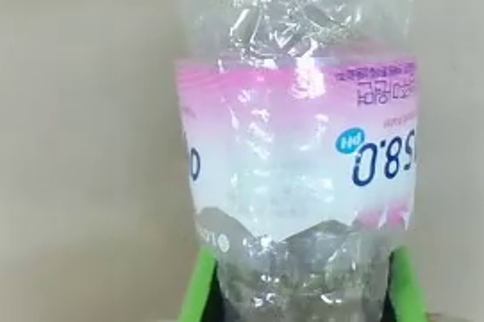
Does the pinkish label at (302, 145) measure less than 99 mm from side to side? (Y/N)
Y
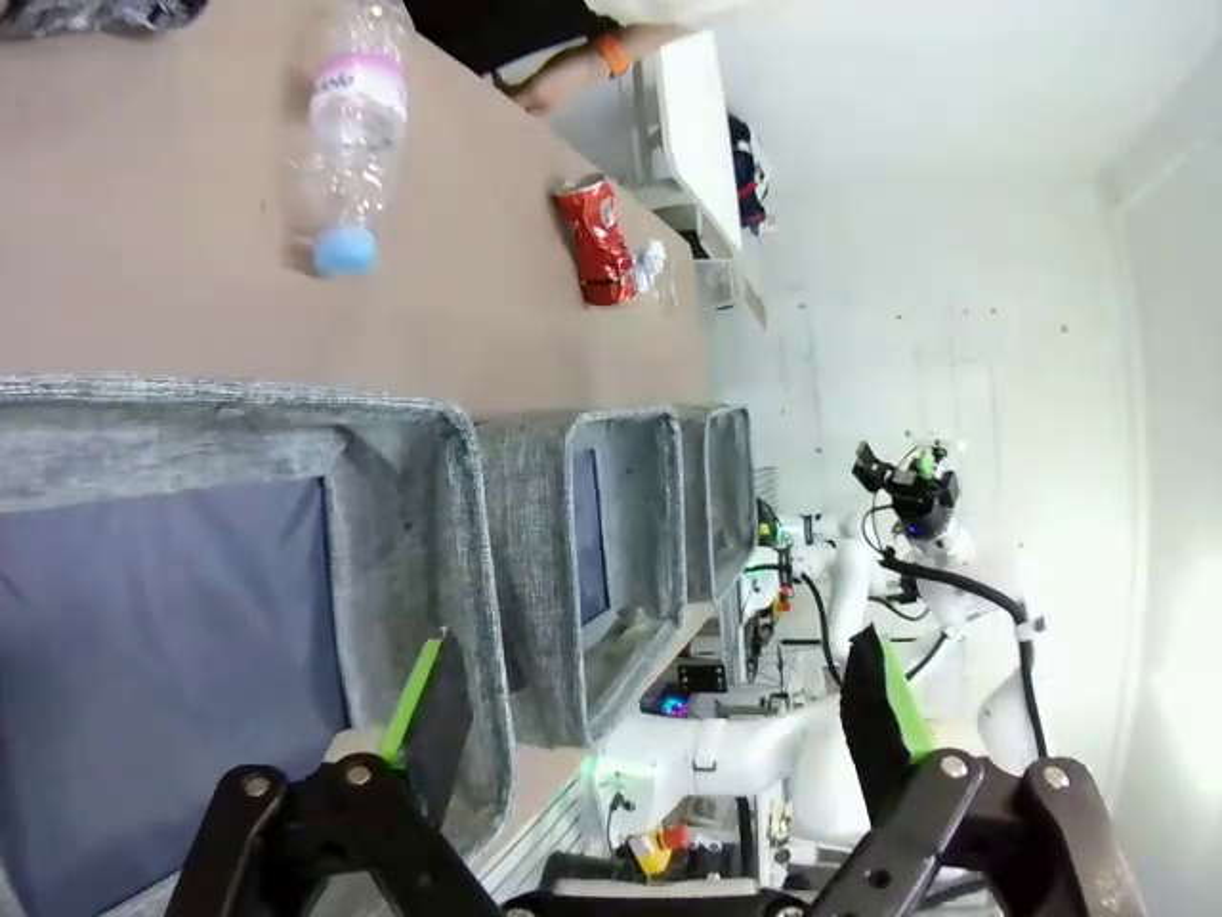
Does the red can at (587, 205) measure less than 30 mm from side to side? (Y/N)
N
